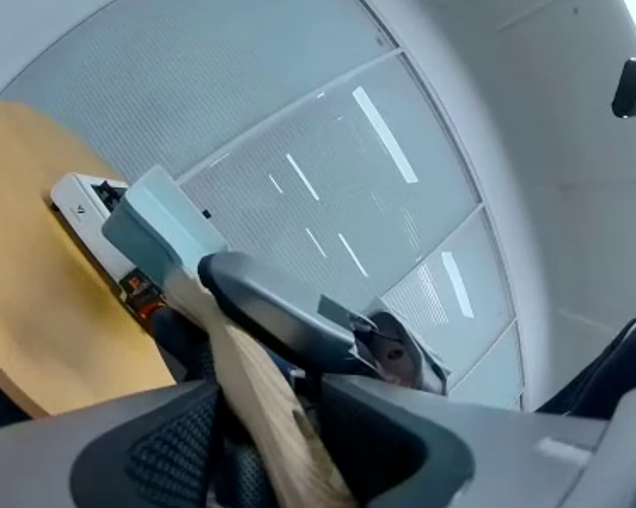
The range from the camera to the handle at (278, 437) is 7.8 centimetres.
From the handle at (278, 437) to pixel (236, 387) it is 2.7 centimetres.
Pixel (413, 241) appears at a camera distance of 142.8 centimetres.
Along the camera's viewing axis, pixel (505, 323) is 184.9 centimetres out.
Comparing pixel (300, 195) with pixel (236, 387), the nearer to the camera is pixel (236, 387).
